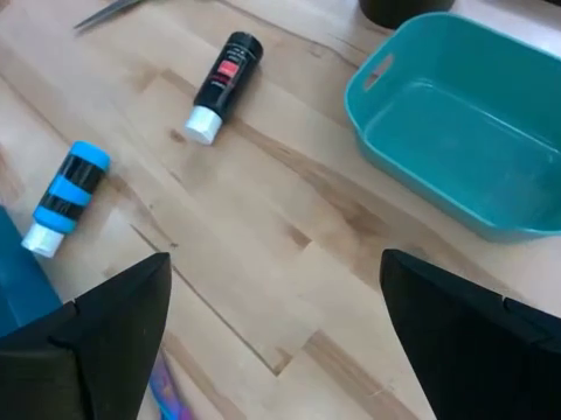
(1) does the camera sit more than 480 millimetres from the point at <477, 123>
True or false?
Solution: false
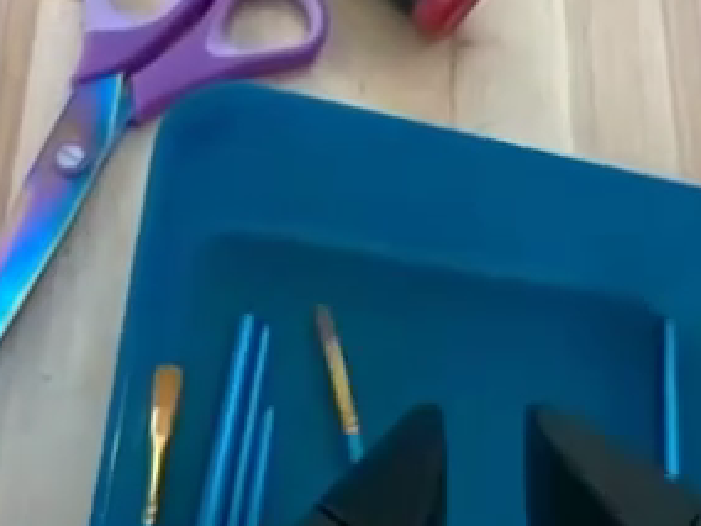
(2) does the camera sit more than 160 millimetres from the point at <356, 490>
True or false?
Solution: false
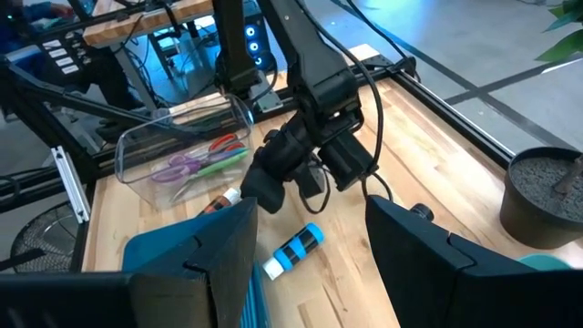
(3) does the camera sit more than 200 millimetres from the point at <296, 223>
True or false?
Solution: true
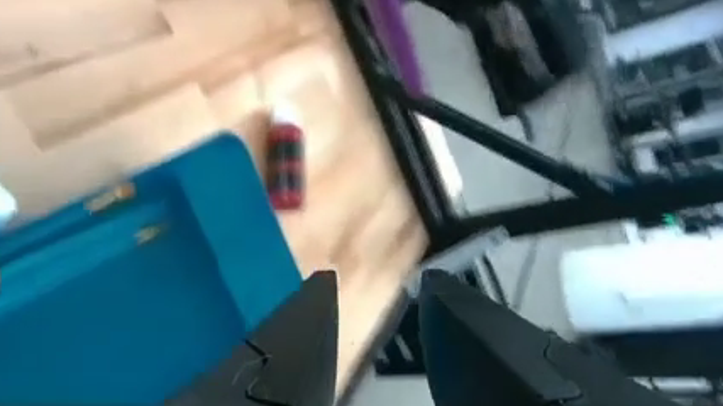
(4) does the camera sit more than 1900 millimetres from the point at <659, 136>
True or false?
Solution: true
